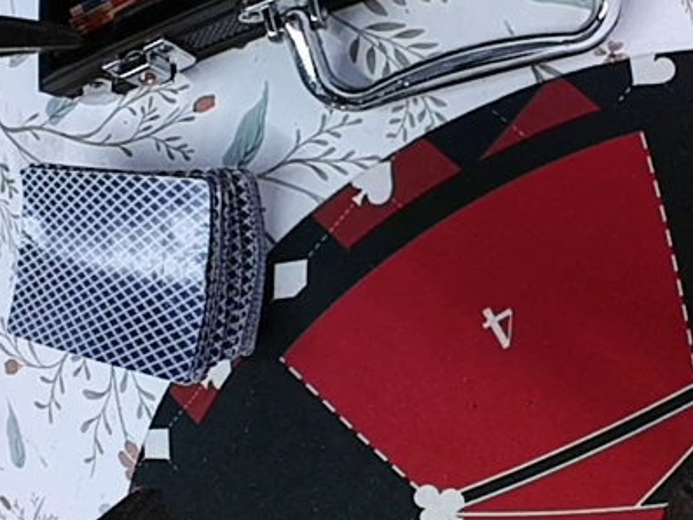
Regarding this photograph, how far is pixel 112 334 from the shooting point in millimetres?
178

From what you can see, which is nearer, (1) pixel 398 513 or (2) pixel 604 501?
(2) pixel 604 501

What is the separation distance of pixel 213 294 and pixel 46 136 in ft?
0.41

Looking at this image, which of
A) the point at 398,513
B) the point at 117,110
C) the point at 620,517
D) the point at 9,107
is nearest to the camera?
the point at 620,517

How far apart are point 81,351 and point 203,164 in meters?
0.08

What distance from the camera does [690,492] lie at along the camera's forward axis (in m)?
0.08

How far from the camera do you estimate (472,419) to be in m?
0.17

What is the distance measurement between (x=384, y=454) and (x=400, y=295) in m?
0.05

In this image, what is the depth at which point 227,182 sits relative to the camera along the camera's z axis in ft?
0.57

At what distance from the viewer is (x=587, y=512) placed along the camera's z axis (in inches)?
6.40

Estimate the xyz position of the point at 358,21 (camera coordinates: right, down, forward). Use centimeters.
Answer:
(0.3, -8.0, 19.1)

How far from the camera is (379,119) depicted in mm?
188

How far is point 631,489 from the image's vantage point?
0.521 ft

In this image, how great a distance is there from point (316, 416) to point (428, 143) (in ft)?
0.31

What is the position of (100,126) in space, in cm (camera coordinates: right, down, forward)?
(-10.0, -5.2, 22.4)

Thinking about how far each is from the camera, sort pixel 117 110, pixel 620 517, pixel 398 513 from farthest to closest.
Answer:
pixel 117 110
pixel 398 513
pixel 620 517

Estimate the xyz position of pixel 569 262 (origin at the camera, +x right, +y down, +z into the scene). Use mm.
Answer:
(65, 1, 167)

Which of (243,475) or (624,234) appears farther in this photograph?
(243,475)

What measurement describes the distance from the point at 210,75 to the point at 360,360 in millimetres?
115

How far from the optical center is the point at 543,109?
0.17 metres

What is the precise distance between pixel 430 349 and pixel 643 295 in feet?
0.22

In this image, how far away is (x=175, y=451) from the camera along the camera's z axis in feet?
0.68

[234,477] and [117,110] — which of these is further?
[117,110]
